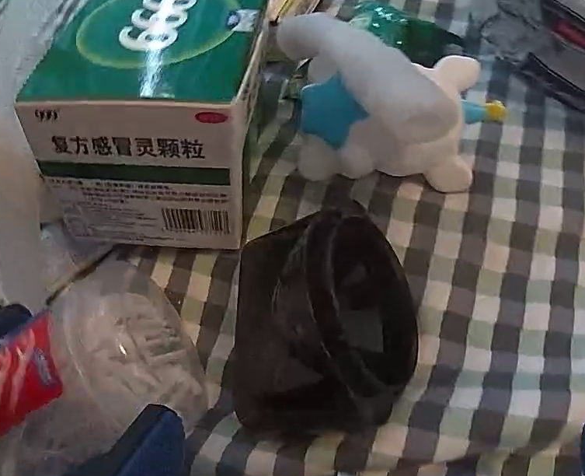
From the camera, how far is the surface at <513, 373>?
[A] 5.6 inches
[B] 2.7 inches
[A] 5.6 inches
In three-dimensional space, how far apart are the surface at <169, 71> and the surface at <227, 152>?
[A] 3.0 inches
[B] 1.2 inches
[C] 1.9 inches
[B] 1.2 inches
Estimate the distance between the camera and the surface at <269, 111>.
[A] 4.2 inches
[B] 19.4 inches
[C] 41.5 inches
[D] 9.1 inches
[D] 9.1 inches
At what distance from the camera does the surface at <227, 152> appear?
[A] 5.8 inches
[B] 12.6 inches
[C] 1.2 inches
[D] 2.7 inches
[A] 5.8 inches
